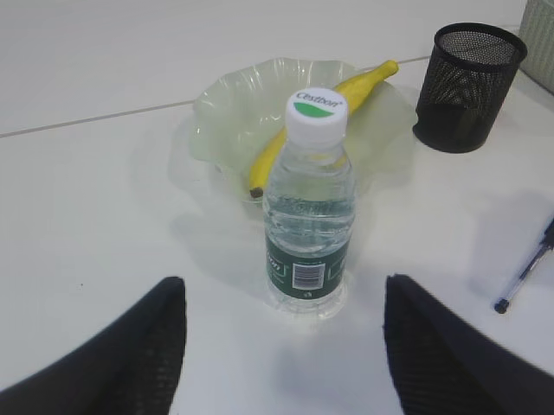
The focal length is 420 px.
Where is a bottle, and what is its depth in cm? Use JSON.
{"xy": [308, 194], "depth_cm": 24.0}
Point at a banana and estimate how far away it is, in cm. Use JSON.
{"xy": [357, 88], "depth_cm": 43.0}
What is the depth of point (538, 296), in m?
0.337
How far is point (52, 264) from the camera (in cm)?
35.9
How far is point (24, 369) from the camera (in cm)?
30.1
